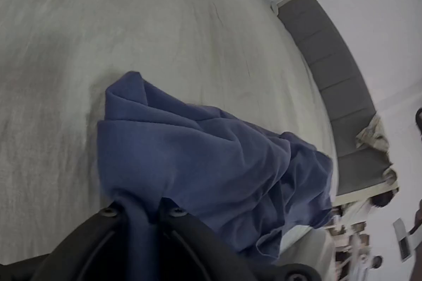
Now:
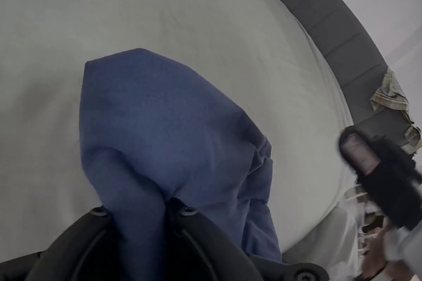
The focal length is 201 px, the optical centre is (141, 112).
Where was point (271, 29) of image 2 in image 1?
[282, 54]
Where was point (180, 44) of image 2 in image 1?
[223, 41]
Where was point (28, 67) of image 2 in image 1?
[98, 7]
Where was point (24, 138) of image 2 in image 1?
[88, 79]
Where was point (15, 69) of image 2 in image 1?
[83, 3]
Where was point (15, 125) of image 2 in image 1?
[79, 60]
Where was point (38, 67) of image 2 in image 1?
[109, 11]
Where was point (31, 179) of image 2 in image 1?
[92, 130]
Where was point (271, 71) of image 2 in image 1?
[281, 90]
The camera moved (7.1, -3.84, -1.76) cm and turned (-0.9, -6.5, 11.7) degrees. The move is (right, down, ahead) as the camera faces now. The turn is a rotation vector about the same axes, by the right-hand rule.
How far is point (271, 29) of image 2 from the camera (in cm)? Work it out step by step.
Match in image 1: (282, 54)
Lens distortion: too large to triangulate
Estimated depth ~ 49.7 cm
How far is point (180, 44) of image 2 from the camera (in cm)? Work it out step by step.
Match in image 1: (223, 41)
Lens distortion: too large to triangulate
Estimated depth ~ 27.3 cm
